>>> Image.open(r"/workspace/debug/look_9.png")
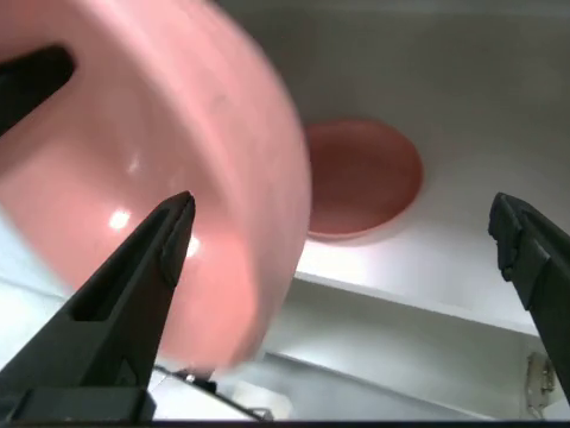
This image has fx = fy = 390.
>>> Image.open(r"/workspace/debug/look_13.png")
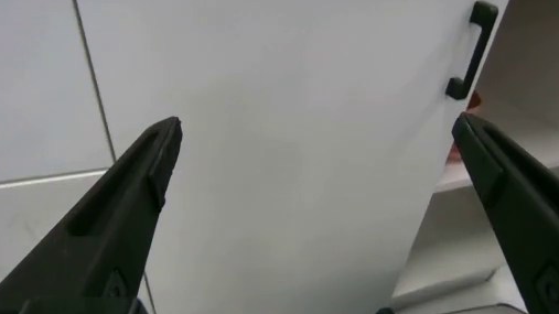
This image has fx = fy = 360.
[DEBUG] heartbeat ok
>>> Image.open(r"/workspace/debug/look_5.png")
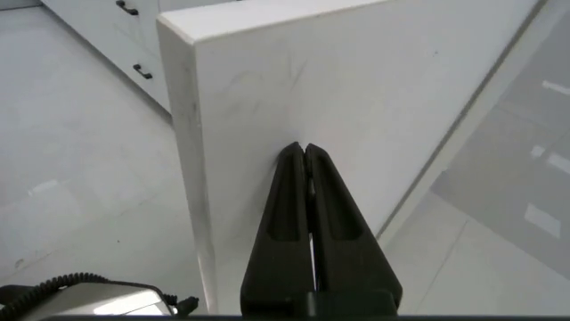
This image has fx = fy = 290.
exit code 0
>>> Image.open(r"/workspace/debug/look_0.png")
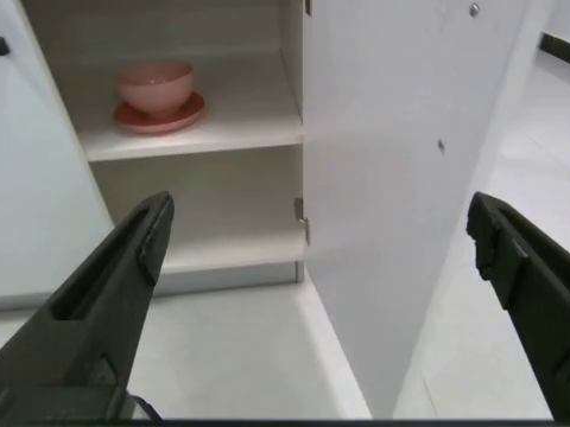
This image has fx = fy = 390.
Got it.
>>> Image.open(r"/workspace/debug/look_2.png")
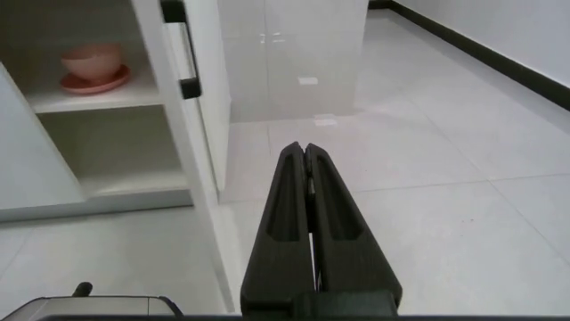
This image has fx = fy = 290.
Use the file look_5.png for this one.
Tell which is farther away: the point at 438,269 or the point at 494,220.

the point at 494,220

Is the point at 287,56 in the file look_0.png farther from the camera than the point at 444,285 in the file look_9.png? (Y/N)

Y

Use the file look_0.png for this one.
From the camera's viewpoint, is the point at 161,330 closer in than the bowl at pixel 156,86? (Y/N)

N

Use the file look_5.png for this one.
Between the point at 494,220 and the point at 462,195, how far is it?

5.1 inches

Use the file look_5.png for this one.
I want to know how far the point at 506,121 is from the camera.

33.4 inches

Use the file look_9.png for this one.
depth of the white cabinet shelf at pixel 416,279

12.5 inches

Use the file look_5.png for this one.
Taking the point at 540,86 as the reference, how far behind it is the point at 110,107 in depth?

14.5 inches

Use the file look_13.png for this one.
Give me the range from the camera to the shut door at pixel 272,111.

12.8 inches

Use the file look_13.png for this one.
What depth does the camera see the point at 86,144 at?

11.4 inches

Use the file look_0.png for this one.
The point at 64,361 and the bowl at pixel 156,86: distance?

26.7 inches

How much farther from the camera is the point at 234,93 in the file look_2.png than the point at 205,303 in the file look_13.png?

33.7 inches

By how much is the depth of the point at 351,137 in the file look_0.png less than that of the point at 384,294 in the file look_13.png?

5.8 inches

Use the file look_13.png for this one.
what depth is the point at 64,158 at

11.5 inches

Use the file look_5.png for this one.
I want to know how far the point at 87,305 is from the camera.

17.6 inches

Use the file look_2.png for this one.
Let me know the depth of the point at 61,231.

35.3 inches

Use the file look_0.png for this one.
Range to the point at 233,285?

36.1 inches

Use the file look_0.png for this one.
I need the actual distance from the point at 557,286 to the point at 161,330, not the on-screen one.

34.1 inches

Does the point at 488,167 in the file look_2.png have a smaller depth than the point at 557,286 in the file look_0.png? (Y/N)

N

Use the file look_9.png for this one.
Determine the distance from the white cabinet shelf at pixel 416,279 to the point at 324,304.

12.2 inches

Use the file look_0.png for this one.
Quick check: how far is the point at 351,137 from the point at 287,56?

17.3 inches

